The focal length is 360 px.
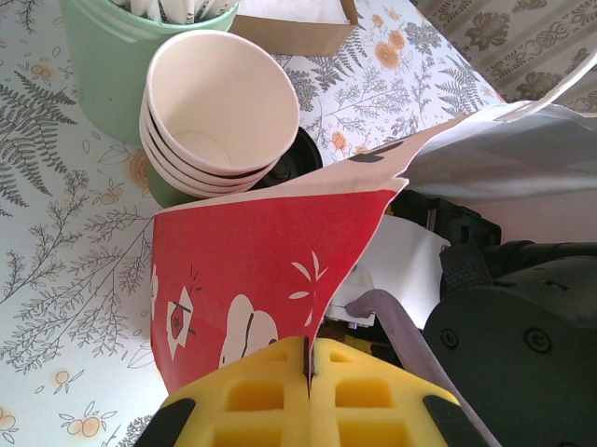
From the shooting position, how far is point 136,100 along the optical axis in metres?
0.26

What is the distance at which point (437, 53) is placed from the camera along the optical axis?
1.870 feet

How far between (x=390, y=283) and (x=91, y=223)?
0.25 m

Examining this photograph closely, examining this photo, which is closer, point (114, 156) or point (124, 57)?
point (124, 57)

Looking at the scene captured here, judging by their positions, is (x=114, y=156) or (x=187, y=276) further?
(x=114, y=156)

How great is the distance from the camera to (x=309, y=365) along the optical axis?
75 mm

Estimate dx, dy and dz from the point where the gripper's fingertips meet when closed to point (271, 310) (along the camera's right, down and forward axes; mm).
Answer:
(-11, -8, 17)

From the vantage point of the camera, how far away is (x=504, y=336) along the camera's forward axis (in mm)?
97

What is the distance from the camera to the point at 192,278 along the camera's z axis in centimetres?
17.0

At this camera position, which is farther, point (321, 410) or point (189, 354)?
point (189, 354)

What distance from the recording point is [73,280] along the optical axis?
284 millimetres

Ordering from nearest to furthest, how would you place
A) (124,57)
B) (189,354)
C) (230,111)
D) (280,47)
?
(189,354), (124,57), (230,111), (280,47)

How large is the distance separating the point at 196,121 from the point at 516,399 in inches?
10.60

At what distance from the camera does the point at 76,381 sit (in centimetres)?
27.0

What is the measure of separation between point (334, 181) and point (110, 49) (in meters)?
0.20

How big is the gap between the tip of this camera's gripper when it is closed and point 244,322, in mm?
38

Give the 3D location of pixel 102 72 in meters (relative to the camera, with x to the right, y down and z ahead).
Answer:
(-0.135, -0.103, 0.244)

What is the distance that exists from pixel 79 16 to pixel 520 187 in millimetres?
265

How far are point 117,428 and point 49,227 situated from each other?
165mm

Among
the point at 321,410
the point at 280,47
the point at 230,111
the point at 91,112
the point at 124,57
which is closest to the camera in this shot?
the point at 321,410

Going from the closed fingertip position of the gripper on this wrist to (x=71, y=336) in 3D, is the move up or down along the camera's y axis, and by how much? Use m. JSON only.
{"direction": "down", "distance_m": 0.052}

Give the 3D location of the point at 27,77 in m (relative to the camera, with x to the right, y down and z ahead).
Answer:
(-0.232, -0.124, 0.304)

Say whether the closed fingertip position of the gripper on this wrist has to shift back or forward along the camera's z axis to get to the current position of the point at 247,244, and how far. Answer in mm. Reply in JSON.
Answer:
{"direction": "forward", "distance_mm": 30}

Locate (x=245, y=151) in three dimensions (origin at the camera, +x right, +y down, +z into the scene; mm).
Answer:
(-43, -56, 280)

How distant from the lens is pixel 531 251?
0.17 meters

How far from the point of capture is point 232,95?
253mm

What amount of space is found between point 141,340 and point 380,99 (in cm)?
40.2
